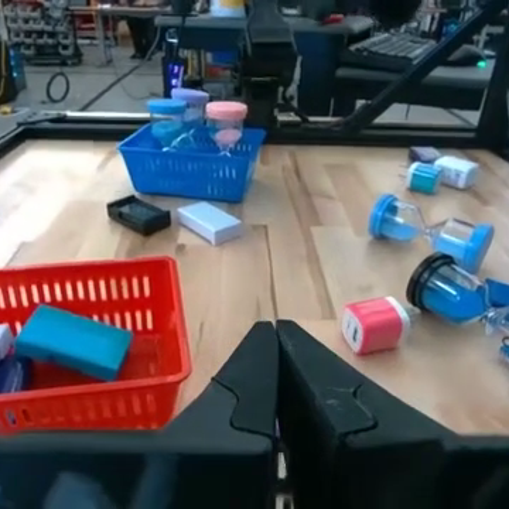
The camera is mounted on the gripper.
- Suppose wrapping paper unrolled sideways across the frame reached the teal block seen at (x=72, y=341) first and the pink-and-white cube seen at (x=375, y=324) second. Which edge, right or left, did it start at? Return JSON.
- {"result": "left"}
- Suppose the teal block seen at (x=72, y=341) moved straight down the image without any sideways drift. Would it end up in the left half of the frame? Return JSON.
- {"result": "yes"}
- Say the pink-and-white cube seen at (x=375, y=324) is blown leftward. Does it drift toward the edge or the middle of the image? Return JSON.
- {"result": "the middle"}
